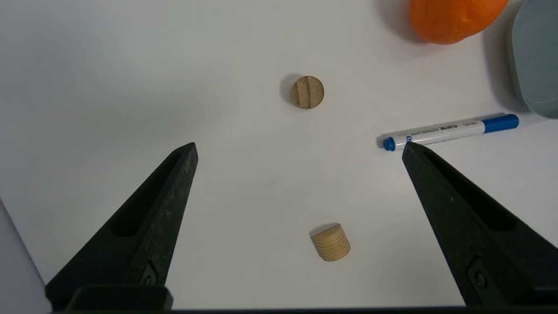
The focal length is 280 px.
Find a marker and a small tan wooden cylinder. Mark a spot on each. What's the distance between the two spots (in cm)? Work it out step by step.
Marker: pixel (438, 133), depth: about 29.8 cm
Small tan wooden cylinder: pixel (330, 240), depth: about 30.6 cm
Difference across the image: about 16.3 cm
Depth difference = 30.6 - 29.8 = 0.8 cm
Total distance = sqrt(difference across the image^2 + depth difference^2) = sqrt(16.3^2 + 0.8^2) = 16.3 cm
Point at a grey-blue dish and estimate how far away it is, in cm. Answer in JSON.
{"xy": [533, 29], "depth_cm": 29.4}
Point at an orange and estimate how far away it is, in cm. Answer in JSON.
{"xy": [446, 20], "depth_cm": 24.0}
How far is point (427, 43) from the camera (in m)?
0.298
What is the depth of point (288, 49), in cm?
29.4
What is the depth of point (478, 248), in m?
0.077
